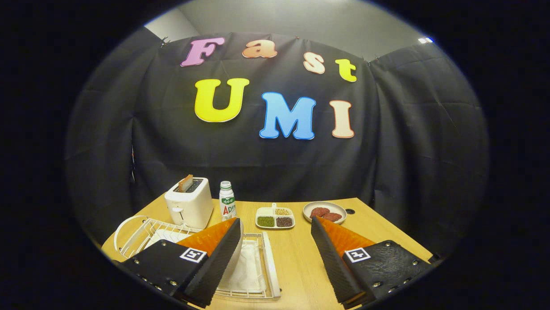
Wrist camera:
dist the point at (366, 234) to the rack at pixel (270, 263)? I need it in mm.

439

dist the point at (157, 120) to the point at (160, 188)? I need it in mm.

494

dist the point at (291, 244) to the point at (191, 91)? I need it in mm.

1017

